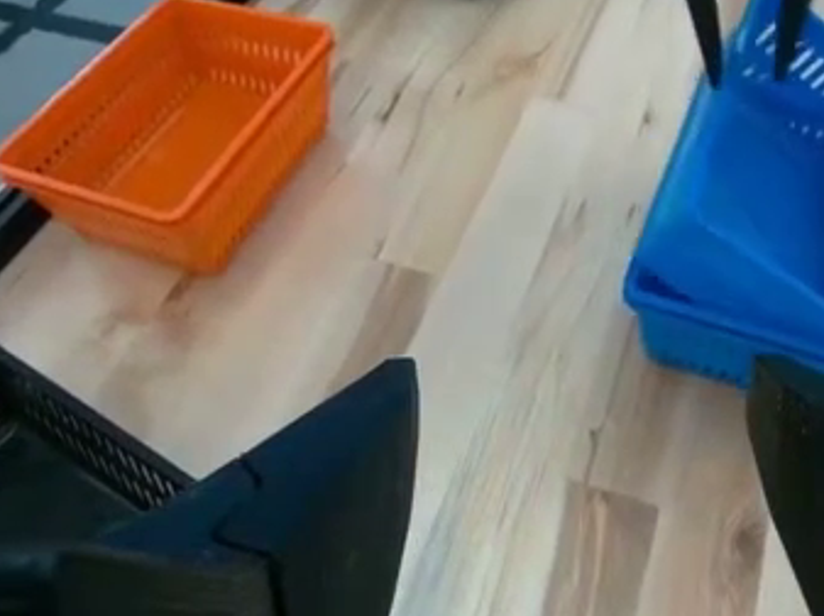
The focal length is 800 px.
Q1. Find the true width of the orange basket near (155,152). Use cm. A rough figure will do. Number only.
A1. 12

